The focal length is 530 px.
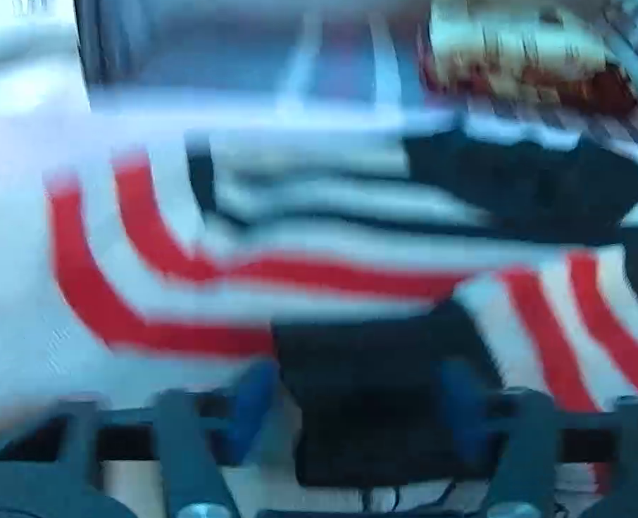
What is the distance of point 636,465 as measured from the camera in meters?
0.067

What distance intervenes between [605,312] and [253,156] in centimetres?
19.2

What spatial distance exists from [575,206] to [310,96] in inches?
34.21

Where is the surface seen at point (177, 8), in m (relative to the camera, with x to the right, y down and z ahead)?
(-0.486, -0.828, 1.557)

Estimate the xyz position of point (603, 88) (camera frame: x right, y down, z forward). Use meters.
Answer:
(0.621, -0.374, 0.982)

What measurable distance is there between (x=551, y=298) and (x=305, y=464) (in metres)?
0.115

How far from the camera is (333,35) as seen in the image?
4.538ft

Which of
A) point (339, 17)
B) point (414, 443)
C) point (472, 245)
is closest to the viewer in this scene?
point (414, 443)

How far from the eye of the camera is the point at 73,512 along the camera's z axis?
0.060 meters

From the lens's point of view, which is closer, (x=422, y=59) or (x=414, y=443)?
(x=414, y=443)

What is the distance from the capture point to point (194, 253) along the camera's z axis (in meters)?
0.221

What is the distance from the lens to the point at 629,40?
1.202m

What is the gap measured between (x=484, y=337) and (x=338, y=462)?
0.229ft

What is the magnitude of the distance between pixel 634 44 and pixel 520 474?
152.5 centimetres

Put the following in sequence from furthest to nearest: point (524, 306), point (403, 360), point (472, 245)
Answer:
1. point (472, 245)
2. point (524, 306)
3. point (403, 360)

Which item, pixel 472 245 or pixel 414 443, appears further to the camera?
pixel 472 245

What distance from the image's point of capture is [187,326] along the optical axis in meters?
0.190

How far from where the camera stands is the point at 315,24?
146.8 cm

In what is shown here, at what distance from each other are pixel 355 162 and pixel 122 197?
0.403ft

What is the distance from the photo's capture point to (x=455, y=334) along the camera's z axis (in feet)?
0.569

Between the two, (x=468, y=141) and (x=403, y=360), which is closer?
(x=403, y=360)

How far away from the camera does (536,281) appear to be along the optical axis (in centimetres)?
19.4

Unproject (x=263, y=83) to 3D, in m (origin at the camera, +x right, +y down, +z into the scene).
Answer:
(-0.127, -0.385, 1.104)
